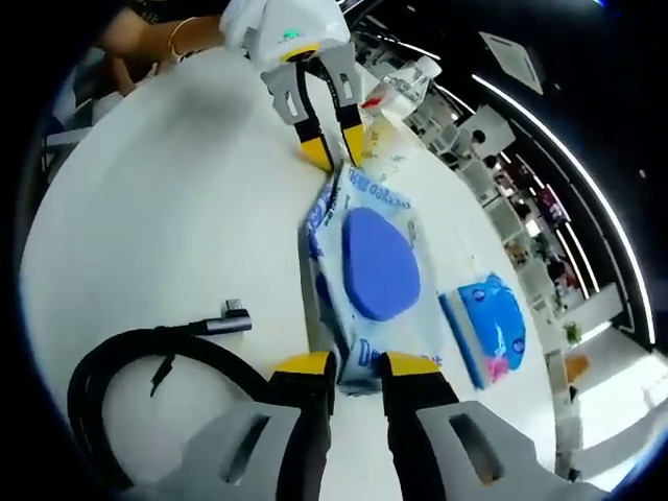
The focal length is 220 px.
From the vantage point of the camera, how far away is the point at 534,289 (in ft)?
6.660

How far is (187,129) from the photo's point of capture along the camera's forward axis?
0.444 feet

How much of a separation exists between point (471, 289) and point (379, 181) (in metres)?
0.165

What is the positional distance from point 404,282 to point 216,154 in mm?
195

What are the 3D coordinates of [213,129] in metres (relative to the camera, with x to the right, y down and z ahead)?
(-0.135, -0.120, 0.156)

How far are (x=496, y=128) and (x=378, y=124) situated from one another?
488.1 centimetres

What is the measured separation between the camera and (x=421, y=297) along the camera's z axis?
0.190 m

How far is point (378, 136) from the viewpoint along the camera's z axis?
0.215 meters

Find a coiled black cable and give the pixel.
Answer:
[127, 347]

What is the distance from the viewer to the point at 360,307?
148 mm

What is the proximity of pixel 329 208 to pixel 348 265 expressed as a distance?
0.189 feet

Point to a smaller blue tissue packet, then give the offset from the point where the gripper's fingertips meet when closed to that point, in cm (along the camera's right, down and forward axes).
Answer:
(488, 328), offset (14.2, 2.8, 8.2)

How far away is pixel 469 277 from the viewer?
34.2 centimetres

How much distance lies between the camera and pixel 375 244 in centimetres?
18.8

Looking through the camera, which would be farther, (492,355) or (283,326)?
(492,355)

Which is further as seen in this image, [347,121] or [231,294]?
[347,121]

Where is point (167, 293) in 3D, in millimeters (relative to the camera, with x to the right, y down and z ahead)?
(-97, 20, 84)

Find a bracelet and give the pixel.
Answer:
[172,49]

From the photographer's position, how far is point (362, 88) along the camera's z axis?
6.69 inches

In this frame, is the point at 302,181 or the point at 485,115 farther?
the point at 485,115
